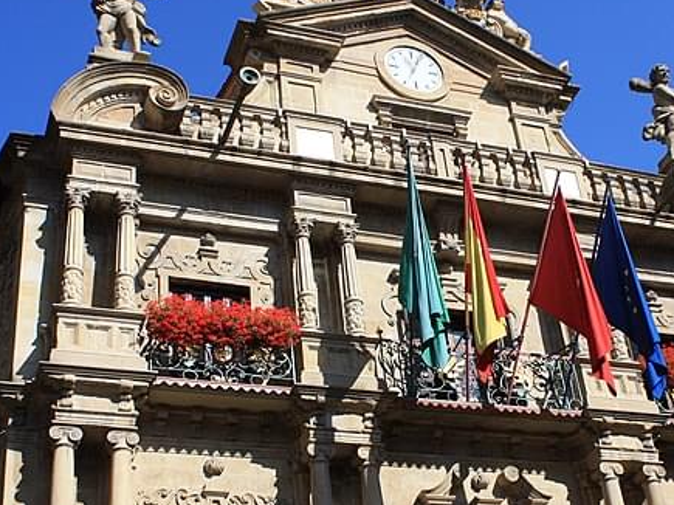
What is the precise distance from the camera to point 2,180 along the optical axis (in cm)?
1941

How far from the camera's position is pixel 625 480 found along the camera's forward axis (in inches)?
744

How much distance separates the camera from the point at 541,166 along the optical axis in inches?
879

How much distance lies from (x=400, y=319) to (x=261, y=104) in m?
4.84

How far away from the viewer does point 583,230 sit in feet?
71.6

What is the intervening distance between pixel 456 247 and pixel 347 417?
175 inches

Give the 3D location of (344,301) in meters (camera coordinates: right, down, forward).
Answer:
(0.12, 0.77, 18.93)

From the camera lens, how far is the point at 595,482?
60.8ft

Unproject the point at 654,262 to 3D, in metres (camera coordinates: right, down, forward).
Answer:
(5.94, 0.18, 22.30)

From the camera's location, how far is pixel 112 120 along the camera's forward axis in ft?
64.5

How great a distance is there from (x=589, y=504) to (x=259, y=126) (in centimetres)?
824

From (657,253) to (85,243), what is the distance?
34.8ft

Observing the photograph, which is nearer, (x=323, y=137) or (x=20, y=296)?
(x=20, y=296)

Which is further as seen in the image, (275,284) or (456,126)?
(456,126)

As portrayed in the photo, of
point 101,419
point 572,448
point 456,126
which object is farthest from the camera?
point 456,126

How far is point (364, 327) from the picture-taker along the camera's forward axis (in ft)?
63.0

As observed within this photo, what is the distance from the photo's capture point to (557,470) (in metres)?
18.8

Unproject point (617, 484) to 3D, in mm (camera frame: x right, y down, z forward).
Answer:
(4309, 3559, 18255)

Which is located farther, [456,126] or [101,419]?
[456,126]

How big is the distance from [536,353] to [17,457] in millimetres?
8369

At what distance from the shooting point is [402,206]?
20.6 meters

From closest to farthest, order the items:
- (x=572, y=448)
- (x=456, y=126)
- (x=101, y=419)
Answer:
1. (x=101, y=419)
2. (x=572, y=448)
3. (x=456, y=126)

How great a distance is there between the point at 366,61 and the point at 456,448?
8.35 metres
